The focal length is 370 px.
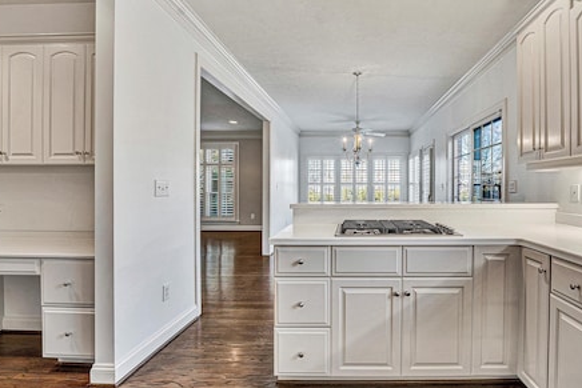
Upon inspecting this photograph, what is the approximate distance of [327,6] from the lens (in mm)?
2878

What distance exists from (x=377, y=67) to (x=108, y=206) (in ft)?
10.7

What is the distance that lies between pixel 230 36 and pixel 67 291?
250 centimetres

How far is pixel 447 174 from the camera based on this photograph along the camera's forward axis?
566 cm

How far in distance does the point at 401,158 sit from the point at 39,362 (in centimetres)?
829

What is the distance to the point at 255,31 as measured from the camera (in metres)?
3.46

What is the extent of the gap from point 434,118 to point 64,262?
5.85m

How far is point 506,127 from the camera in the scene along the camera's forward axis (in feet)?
11.0

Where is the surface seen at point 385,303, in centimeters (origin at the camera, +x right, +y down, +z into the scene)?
(55, 63, 208)

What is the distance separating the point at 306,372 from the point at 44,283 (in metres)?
1.77

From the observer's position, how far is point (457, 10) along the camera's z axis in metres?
2.76

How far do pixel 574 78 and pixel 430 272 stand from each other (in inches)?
51.1

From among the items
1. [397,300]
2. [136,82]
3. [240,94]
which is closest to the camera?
[397,300]

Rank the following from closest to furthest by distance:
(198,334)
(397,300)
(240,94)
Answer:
(397,300), (198,334), (240,94)

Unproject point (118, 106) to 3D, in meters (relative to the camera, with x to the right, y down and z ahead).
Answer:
(-1.02, -0.54, 2.41)

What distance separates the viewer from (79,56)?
109 inches

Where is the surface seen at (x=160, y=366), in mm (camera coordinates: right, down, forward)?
(-848, 1157, 2667)

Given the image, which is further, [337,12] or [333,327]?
[337,12]

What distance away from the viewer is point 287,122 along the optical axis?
8.00m

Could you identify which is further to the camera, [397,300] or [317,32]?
[317,32]

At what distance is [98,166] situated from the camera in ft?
7.93

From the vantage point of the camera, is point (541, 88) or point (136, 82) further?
point (136, 82)

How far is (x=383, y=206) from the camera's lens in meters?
2.74
